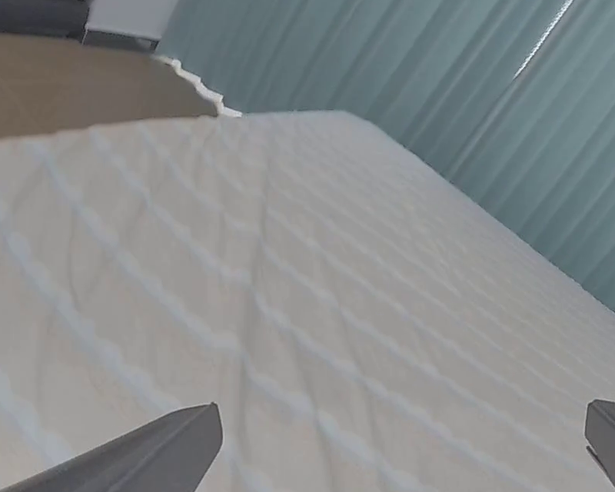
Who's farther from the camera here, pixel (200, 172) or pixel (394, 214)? Pixel (394, 214) is further.
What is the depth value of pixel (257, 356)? Approximately 13.5 inches.
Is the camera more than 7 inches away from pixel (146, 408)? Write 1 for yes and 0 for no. 1
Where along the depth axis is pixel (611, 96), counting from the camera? Looks like 46.8 inches.
